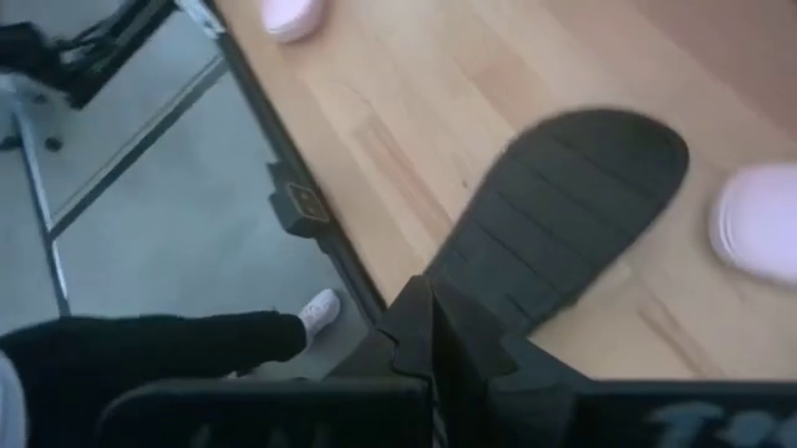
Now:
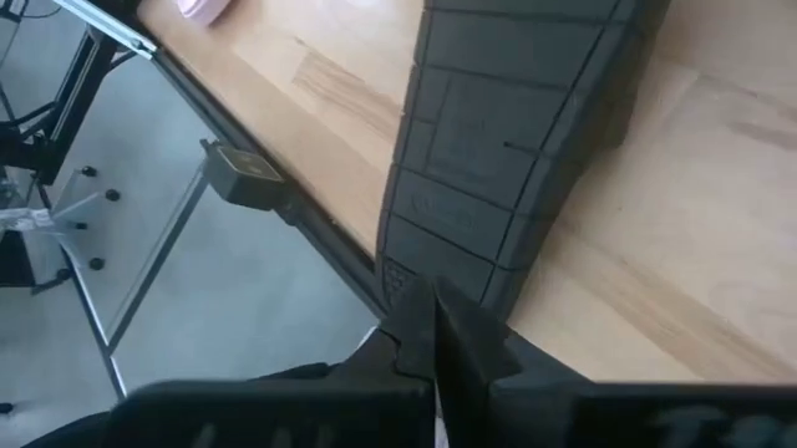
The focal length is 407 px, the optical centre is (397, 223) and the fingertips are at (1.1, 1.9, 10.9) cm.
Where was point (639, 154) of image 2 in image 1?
[579, 314]
